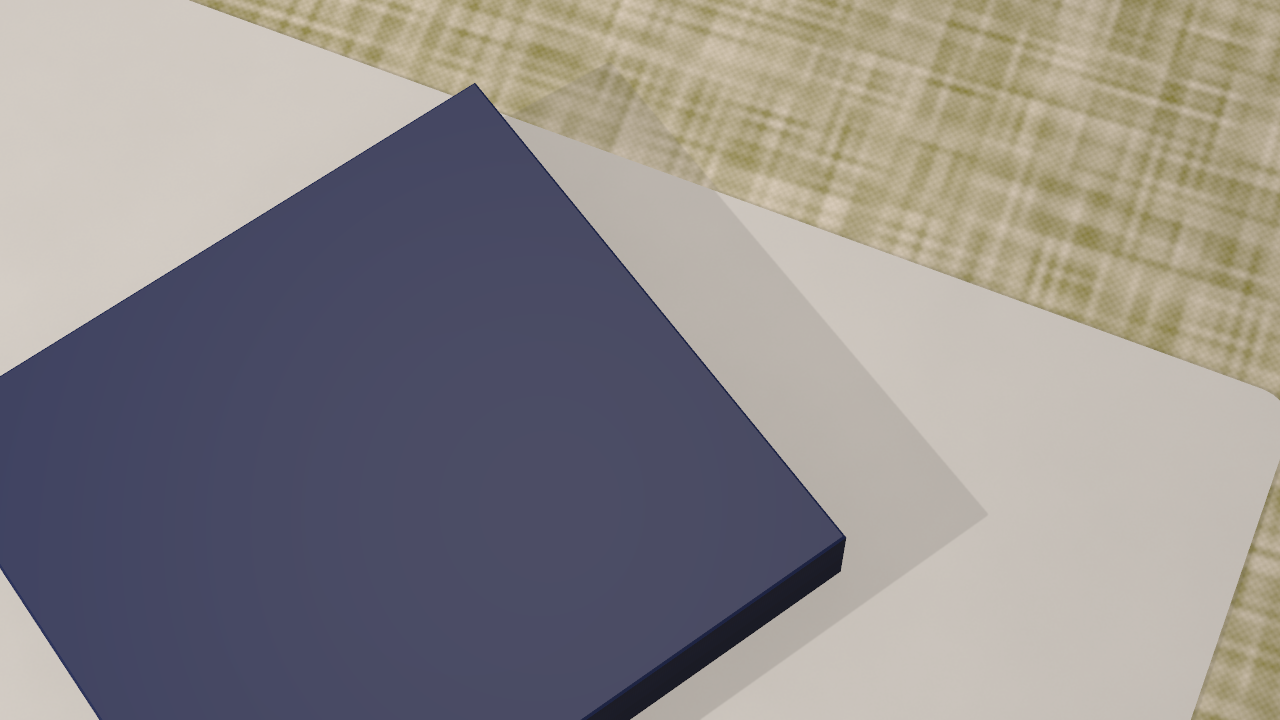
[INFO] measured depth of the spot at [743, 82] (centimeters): 87.4
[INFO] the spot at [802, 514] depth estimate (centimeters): 77.0
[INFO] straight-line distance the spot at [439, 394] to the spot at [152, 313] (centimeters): 9.8
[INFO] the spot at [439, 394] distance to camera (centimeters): 78.9
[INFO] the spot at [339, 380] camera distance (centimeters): 79.1
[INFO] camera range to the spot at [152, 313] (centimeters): 80.2
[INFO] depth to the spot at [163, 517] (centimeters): 77.2
